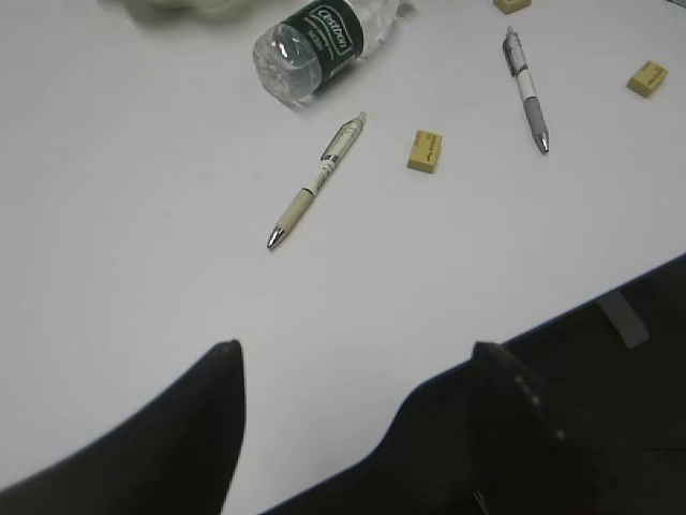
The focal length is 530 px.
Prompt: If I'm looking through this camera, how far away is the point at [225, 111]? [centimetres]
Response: 44 centimetres.

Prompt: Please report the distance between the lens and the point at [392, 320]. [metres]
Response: 0.36 metres.

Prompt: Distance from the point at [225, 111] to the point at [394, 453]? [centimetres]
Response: 30 centimetres.

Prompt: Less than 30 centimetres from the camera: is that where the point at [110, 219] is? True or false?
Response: False.

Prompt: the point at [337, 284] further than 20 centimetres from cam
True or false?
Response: True.

